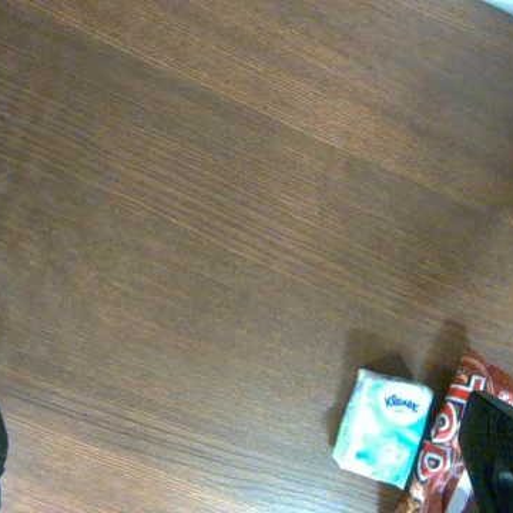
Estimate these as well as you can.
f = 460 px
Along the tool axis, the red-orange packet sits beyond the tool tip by 16 cm.
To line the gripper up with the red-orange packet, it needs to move 15 cm right.
